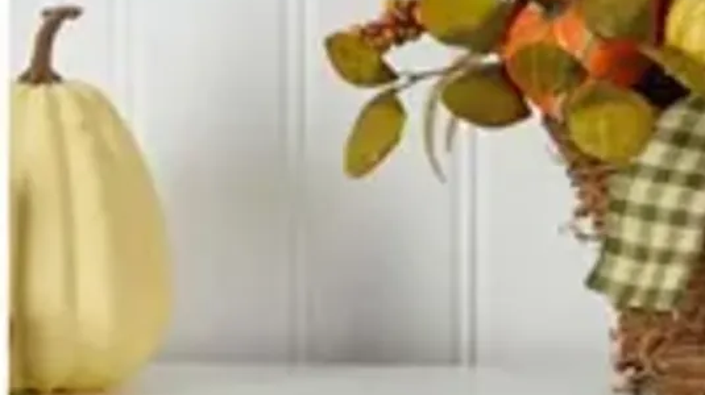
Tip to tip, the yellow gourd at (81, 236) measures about 19.5 centimetres.
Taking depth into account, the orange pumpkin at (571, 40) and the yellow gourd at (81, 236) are 29.5 centimetres apart.
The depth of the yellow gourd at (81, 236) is 199.5 centimetres.
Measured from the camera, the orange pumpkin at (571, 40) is 188.3 centimetres away.
